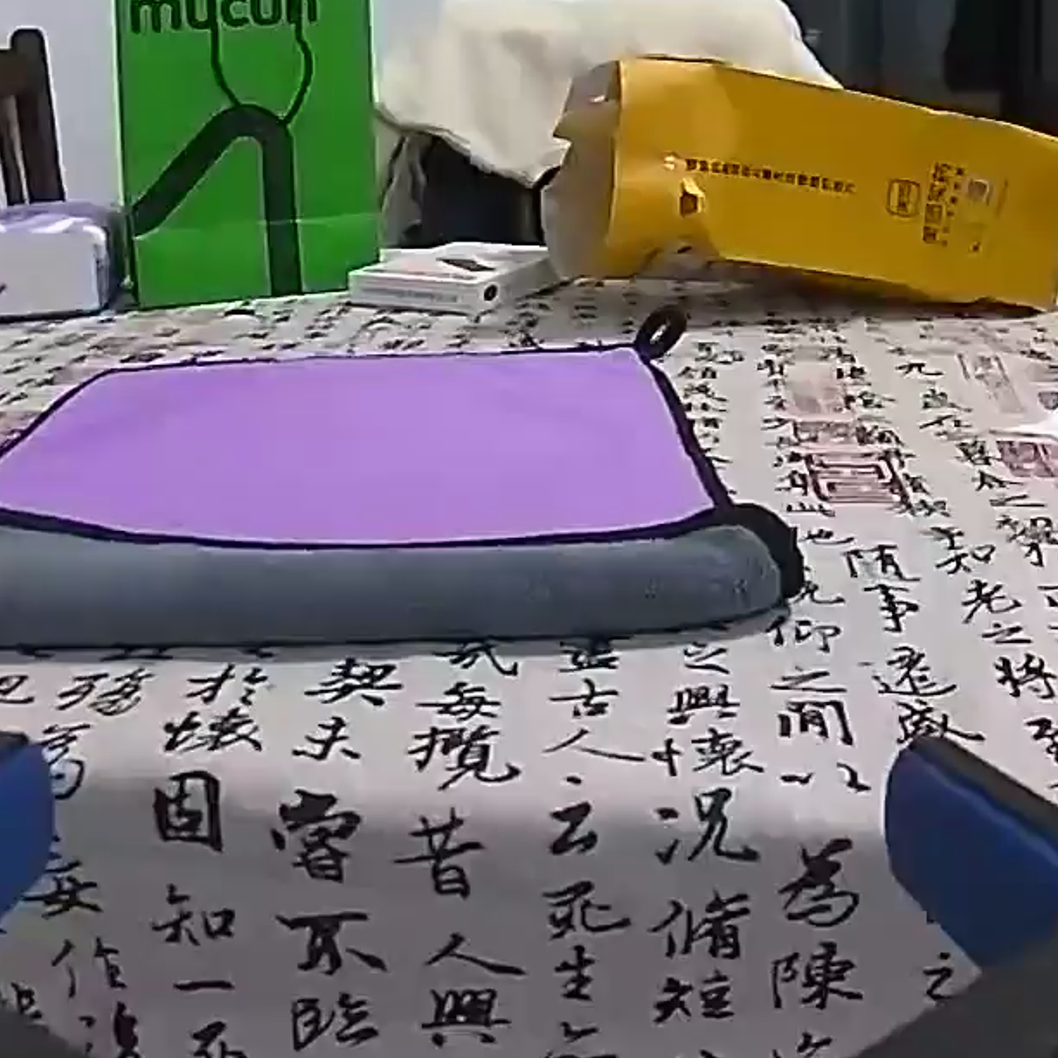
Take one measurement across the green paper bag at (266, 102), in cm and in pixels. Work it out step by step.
True size: about 17.6 cm
Edge pixels: (117, 109), (373, 98)
Apparent size = sqrt((373 - 117)^2 + (109 - 98)^2) = 256 px
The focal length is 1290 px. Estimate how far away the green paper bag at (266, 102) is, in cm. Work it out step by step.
Depth = focal length * true size / apparent size = 1290 * 17.6 / 256 = 88.7 cm
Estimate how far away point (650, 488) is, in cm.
47.0
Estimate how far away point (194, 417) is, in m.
0.575
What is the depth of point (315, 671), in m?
0.345
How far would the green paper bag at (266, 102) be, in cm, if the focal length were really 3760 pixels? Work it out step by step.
Depth = focal length * true size / apparent size = 3760 * 17.6 / 256 = 258.5 cm
